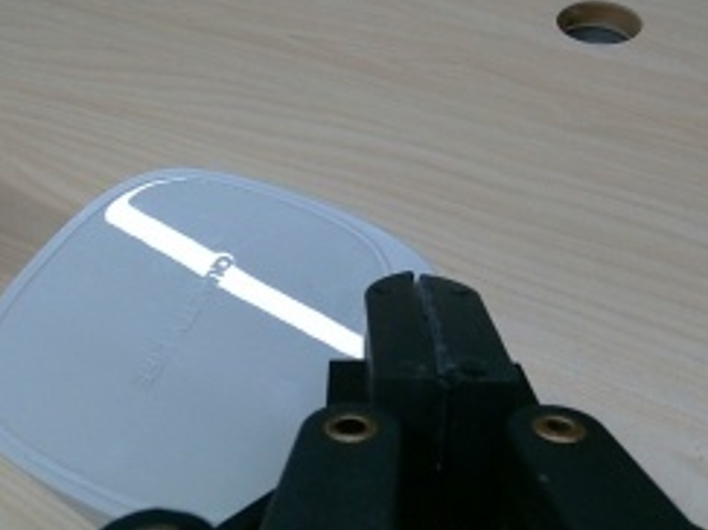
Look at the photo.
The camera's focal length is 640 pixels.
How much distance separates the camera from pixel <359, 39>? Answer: 394 mm
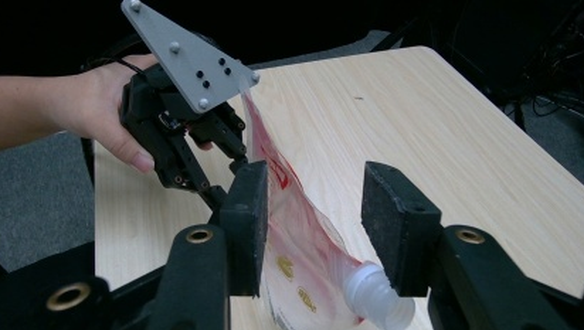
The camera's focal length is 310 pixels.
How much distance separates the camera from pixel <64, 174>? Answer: 1036 mm
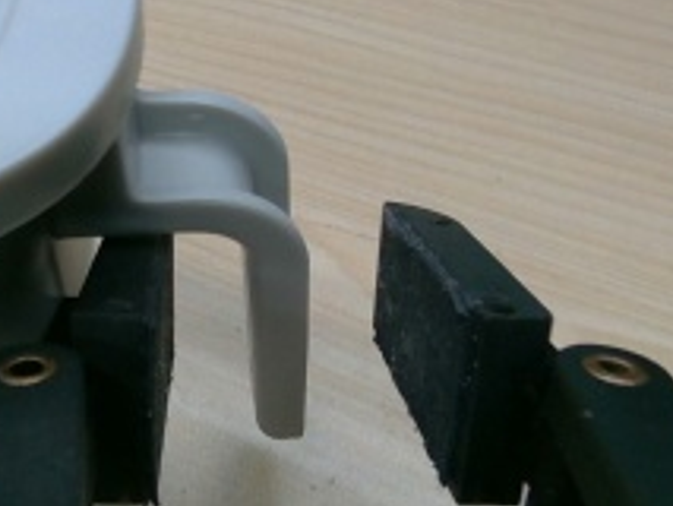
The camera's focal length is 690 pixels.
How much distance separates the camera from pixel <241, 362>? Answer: 173 mm
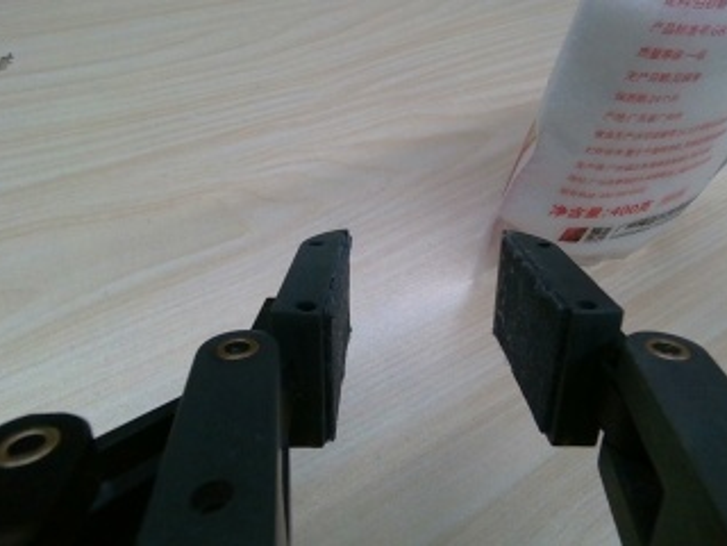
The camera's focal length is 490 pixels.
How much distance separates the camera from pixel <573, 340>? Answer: 77 mm
